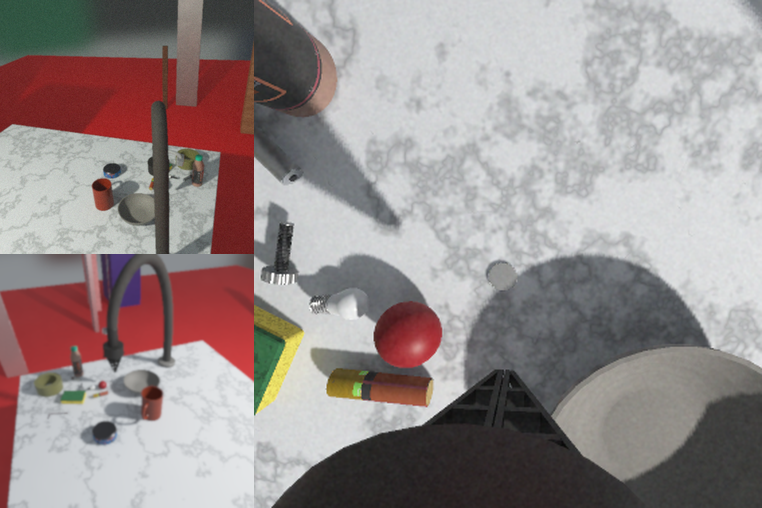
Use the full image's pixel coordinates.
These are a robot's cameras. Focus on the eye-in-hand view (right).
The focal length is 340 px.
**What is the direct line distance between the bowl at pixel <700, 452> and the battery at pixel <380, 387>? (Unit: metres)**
Roughly 0.219 m.

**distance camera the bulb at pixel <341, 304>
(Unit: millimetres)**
Roughly 209 mm.

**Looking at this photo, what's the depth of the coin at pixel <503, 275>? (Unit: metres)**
Roughly 0.217 m.

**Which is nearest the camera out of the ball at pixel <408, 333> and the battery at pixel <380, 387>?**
The ball.

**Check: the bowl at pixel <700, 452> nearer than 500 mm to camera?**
Yes.

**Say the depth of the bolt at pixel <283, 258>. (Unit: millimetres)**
Roughly 215 mm.

